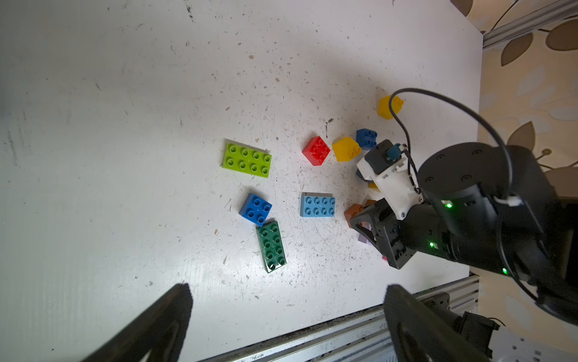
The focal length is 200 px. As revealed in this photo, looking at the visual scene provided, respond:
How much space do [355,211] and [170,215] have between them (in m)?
0.289

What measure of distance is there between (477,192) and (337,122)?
231mm

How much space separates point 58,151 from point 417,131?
23.40 inches

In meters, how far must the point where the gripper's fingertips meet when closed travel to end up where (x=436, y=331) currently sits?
0.057

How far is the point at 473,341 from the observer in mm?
376

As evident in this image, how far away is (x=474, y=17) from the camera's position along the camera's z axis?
58.9 cm

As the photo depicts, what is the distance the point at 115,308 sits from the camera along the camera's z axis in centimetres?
21.4

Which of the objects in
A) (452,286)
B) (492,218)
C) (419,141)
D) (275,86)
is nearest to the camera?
(492,218)

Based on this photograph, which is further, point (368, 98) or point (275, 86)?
point (368, 98)

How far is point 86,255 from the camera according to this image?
0.665 ft

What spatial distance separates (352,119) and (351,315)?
1.154 feet

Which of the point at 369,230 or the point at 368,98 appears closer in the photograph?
the point at 369,230

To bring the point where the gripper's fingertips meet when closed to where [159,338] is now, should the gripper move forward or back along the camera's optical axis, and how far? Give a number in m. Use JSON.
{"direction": "back", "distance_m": 0.021}

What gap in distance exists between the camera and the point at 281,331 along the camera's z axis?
0.311 m

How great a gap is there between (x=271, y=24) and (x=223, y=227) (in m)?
0.279

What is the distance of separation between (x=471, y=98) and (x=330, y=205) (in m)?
0.604

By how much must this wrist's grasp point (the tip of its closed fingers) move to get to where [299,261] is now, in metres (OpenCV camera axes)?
(0.019, 0.071, 0.230)

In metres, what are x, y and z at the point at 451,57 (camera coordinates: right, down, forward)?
(0.440, -0.312, 0.540)

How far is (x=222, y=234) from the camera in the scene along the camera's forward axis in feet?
0.873

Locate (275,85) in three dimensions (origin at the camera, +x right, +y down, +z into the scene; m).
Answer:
(-0.018, -0.132, 0.298)

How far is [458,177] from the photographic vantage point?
0.168m

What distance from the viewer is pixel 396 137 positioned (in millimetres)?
433

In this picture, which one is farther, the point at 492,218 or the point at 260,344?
the point at 260,344

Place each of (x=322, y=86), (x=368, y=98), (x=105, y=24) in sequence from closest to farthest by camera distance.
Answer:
1. (x=105, y=24)
2. (x=322, y=86)
3. (x=368, y=98)

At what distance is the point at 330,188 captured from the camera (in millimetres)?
352

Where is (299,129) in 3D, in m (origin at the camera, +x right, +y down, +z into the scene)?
(0.018, -0.076, 0.319)

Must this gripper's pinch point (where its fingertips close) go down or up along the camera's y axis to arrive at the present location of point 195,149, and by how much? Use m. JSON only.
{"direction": "up", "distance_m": 0.087}
